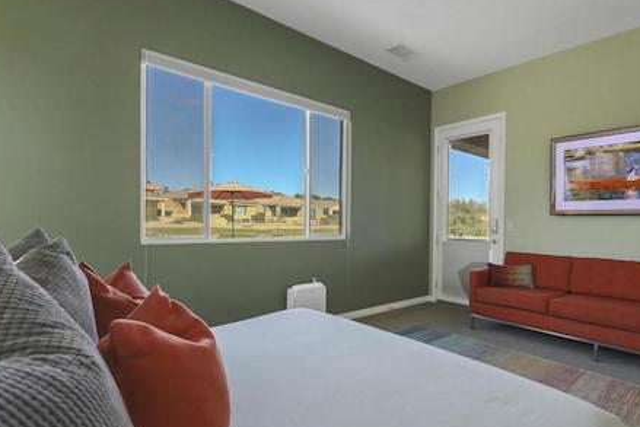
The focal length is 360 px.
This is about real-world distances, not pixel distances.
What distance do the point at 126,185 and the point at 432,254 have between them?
3.91 m

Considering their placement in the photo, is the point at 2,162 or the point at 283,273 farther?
the point at 283,273

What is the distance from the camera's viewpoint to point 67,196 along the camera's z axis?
274 centimetres

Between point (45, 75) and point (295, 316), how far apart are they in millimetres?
2361

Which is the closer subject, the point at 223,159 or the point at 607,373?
the point at 607,373

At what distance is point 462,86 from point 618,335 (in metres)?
3.50

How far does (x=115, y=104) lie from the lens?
9.57ft

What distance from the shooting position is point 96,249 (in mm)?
2826

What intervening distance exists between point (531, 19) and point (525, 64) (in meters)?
1.02

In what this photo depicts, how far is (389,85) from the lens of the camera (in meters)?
4.74

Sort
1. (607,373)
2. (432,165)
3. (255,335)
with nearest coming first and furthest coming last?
(255,335) → (607,373) → (432,165)

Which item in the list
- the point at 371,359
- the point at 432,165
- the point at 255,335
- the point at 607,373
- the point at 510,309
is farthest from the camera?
the point at 432,165

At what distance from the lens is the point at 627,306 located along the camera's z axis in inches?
107

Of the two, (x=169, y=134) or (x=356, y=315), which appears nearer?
(x=169, y=134)

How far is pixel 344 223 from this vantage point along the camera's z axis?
168 inches

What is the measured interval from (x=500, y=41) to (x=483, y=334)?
122 inches

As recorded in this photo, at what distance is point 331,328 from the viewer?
5.95 ft

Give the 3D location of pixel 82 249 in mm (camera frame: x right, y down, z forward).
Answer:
(-1670, 268, 2780)

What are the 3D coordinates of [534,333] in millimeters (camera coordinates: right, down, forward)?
(2276, 1263, 3562)

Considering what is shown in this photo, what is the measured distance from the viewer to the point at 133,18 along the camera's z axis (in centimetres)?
301

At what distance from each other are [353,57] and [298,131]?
4.00 ft

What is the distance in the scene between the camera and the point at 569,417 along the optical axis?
99 cm

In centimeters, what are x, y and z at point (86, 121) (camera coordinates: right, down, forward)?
(-164, -65, 281)
